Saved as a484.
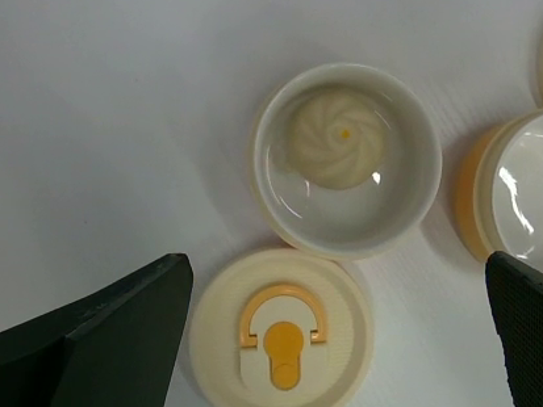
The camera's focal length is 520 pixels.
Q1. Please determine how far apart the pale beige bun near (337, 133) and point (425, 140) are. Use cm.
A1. 5.3 centimetres

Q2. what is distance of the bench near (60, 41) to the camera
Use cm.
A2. 33.0 centimetres

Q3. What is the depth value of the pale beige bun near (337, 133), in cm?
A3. 28.7 centimetres

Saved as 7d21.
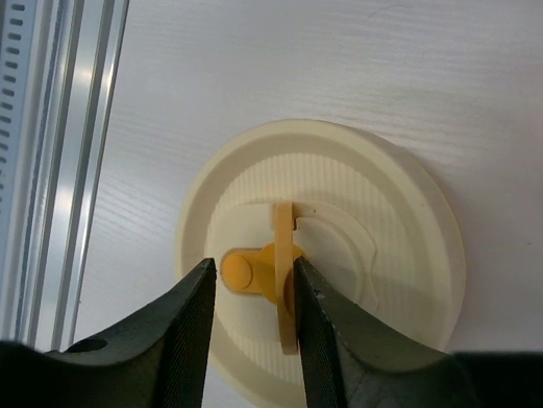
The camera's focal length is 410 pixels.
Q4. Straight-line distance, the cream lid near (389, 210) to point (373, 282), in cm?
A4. 2.5 centimetres

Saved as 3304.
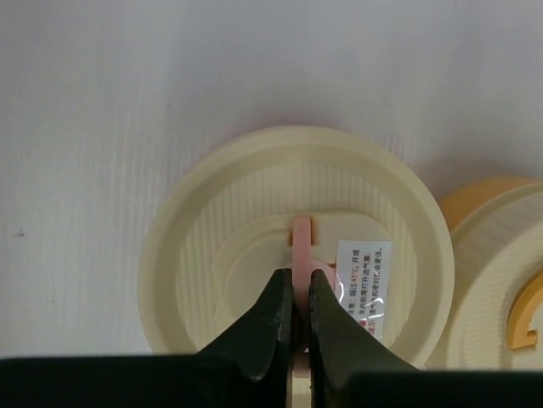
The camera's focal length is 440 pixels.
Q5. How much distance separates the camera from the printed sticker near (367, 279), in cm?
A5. 15.2 centimetres

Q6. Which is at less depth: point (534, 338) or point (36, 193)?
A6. point (534, 338)

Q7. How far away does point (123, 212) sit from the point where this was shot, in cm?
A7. 20.8 centimetres

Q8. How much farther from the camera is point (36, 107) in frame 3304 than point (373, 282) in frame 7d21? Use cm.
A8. 5.7 centimetres

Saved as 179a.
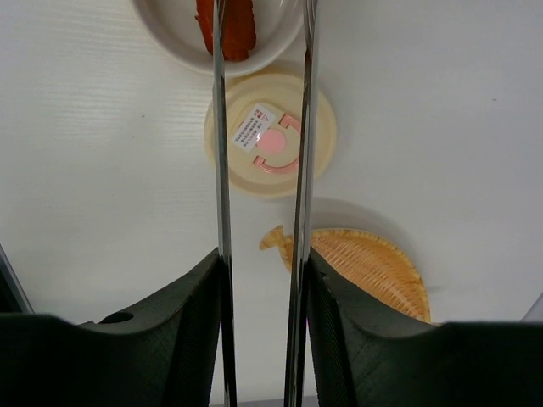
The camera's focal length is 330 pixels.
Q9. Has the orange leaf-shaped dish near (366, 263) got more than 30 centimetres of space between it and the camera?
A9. yes

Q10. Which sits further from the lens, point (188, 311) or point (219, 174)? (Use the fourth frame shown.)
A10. point (219, 174)

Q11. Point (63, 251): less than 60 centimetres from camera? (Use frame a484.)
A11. yes

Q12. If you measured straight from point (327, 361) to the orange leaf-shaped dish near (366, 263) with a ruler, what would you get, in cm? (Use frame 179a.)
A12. 33.2 centimetres

